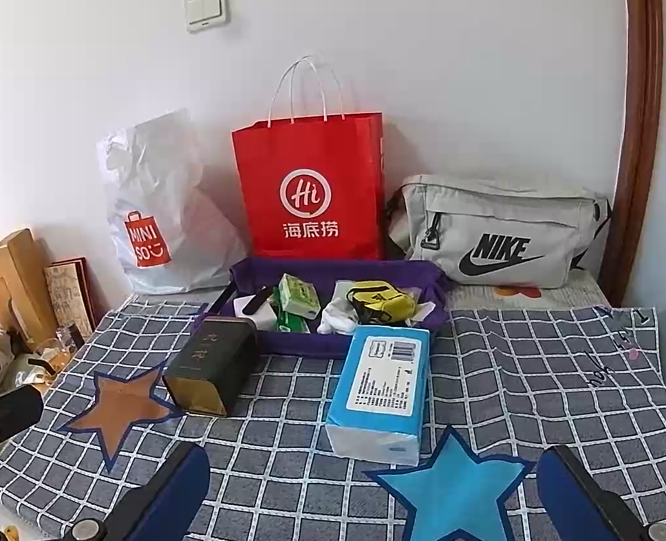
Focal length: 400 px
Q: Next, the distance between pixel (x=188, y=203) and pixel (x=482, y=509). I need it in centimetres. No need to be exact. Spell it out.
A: sixty centimetres
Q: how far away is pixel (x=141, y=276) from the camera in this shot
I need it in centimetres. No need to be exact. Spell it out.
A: seventy centimetres
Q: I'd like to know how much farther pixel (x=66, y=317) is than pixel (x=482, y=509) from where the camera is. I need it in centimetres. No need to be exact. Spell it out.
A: sixty-six centimetres
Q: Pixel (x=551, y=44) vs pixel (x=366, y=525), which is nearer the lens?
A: pixel (x=366, y=525)
